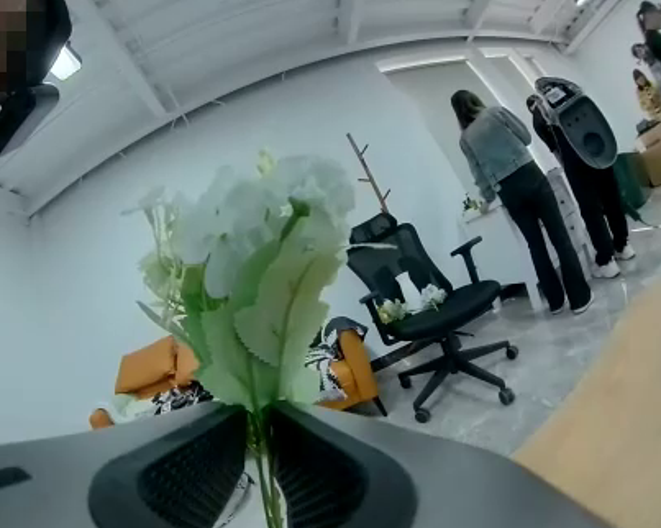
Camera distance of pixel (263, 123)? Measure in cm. About 204.9 cm.
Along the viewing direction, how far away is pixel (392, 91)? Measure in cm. About 233.0 cm.
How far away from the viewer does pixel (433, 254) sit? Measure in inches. About 80.7 in.
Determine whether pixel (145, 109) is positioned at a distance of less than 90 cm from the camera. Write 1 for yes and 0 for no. 0
